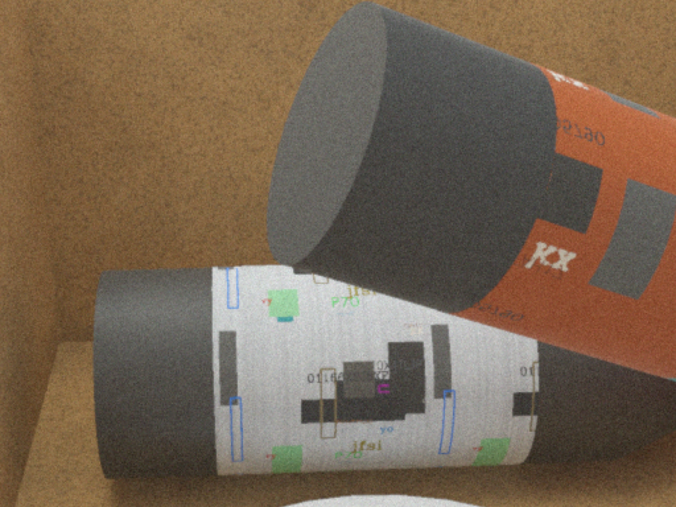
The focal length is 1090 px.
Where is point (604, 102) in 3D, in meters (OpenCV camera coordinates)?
(0.058, -0.033, 0.241)

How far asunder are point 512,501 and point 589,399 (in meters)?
0.049

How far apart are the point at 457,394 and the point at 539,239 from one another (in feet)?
0.503

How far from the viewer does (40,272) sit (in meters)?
0.449

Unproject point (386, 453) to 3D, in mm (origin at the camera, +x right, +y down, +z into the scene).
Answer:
(17, 70, 381)

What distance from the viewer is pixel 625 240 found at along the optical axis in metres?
0.232

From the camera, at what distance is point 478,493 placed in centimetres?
39.9

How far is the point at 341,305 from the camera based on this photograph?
37.5 cm

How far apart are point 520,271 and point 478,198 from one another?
0.80 inches

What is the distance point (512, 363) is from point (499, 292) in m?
0.144

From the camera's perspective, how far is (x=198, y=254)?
48.3 centimetres

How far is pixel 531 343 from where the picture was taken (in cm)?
37.4

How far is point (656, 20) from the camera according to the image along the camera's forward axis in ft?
1.507

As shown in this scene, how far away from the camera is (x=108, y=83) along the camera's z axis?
44.7cm

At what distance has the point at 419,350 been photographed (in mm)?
370

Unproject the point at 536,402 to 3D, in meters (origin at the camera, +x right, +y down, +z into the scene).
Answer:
(0.068, 0.051, 0.375)
